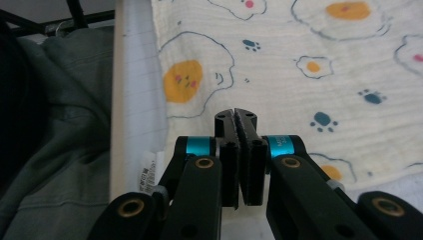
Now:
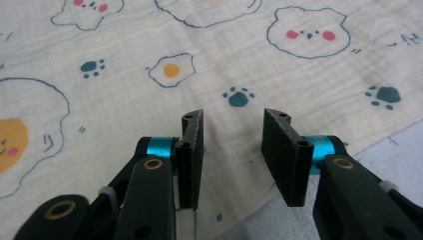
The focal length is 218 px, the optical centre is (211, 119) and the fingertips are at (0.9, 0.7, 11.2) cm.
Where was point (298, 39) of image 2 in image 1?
out of view
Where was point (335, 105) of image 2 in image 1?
out of view
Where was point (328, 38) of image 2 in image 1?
out of view
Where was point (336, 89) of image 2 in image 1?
out of view
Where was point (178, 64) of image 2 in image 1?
[318, 64]
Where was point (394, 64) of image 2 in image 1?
out of view
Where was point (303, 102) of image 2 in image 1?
out of view
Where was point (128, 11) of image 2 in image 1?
[271, 15]
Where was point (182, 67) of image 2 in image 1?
[322, 67]
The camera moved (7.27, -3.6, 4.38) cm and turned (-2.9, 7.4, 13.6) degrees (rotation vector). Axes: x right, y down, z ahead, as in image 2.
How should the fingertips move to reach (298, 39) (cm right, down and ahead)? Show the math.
In image 1: out of view, so can't triangulate
Estimated depth ≈ 14.4 cm
Right of the camera = (x - centre x) * depth / focal length = (298 - 211) * 14.4 / 218 = 5.7 cm
Down from the camera = (y - centre y) * depth / focal length = (39 - 119) * 14.4 / 218 = -5.3 cm
Offset = (right, down, depth) - fingertips = (5.7, -5.3, 14.4) - (0.9, 0.7, 11.2) = (4.8, -6.0, 3.2) cm
Between the fingers? no
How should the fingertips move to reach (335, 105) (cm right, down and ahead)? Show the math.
In image 1: out of view, so can't triangulate
Estimated depth ≈ 11.8 cm
Right of the camera = (x - centre x) * depth / focal length = (335 - 211) * 11.8 / 218 = 6.7 cm
Down from the camera = (y - centre y) * depth / focal length = (105 - 119) * 11.8 / 218 = -0.8 cm
Offset = (right, down, depth) - fingertips = (6.7, -0.8, 11.8) - (0.9, 0.7, 11.2) = (5.8, -1.5, 0.6) cm
Between the fingers? no
